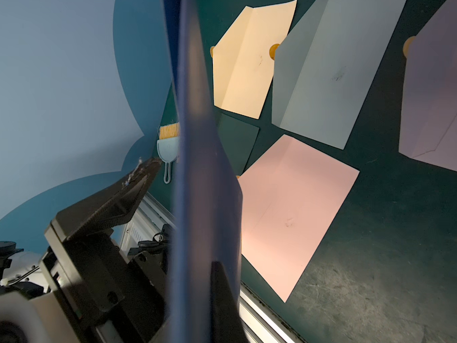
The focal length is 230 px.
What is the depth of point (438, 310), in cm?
24.4
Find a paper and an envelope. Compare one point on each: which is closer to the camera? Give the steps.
Paper: pixel (297, 184), depth ≈ 37.5 cm
Envelope: pixel (243, 62), depth ≈ 50.4 cm
Depths: 37.5 < 50.4
Closer to the camera: paper
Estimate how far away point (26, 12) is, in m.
0.509
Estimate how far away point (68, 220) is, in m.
0.152
